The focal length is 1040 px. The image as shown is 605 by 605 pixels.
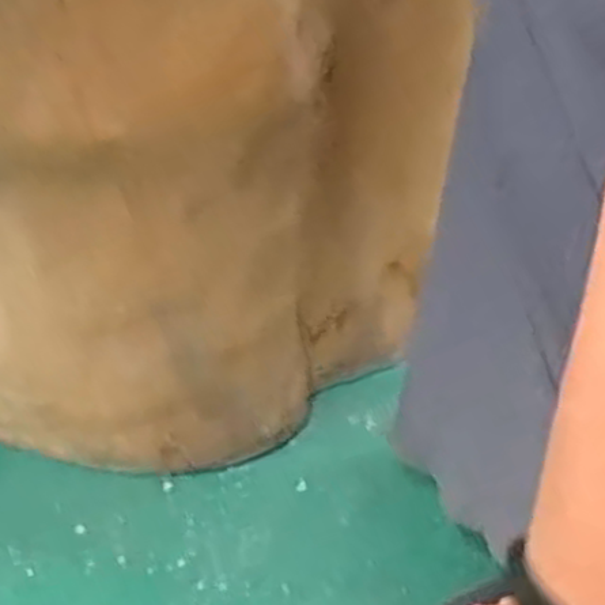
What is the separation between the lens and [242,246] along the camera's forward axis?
0.552 m

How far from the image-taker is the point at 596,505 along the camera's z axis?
0.278 metres

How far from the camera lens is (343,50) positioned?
53.7 centimetres

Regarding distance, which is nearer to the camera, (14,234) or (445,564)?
(14,234)

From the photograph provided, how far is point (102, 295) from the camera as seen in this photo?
546mm

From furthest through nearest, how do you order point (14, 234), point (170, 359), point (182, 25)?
point (170, 359) > point (14, 234) > point (182, 25)

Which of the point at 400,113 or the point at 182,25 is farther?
the point at 400,113

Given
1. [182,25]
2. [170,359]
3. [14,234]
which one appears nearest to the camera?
[182,25]

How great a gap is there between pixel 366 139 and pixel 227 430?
188mm

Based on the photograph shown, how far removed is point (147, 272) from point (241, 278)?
52 millimetres

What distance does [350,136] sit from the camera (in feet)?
1.920

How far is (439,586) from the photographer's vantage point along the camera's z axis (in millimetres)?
575

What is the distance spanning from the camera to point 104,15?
17.57 inches

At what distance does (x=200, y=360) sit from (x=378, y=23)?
0.202 m

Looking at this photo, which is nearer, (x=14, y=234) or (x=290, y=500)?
(x=14, y=234)

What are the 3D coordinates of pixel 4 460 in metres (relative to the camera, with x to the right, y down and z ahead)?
(-0.179, 0.096, 0.640)

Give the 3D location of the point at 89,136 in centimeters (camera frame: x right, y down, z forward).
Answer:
(-9.4, -7.3, 48.0)

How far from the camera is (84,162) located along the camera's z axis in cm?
48.8

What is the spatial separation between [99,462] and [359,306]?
182 mm

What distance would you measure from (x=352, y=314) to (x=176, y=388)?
12.4 cm

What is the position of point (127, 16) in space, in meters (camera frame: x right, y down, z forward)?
(-0.072, -0.117, 0.448)

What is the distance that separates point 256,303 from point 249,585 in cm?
15.8

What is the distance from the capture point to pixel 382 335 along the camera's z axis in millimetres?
671
